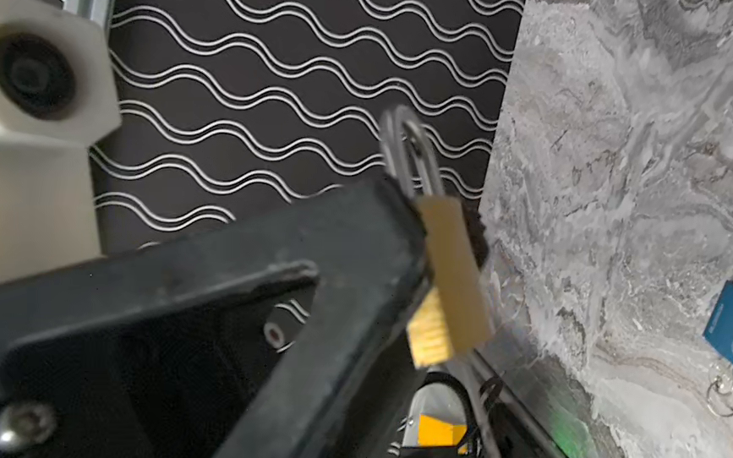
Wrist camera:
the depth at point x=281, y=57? Close to 60.7cm.
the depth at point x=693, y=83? Close to 33.2cm.
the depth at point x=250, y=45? Close to 59.8cm.
